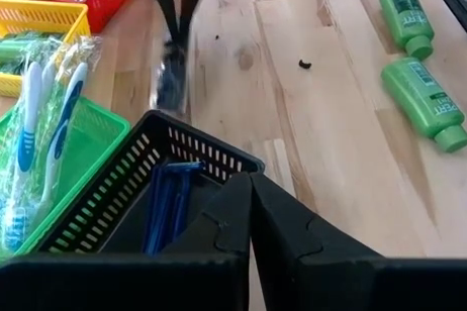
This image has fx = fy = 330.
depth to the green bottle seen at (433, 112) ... 29.3cm
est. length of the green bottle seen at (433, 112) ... 10.3cm
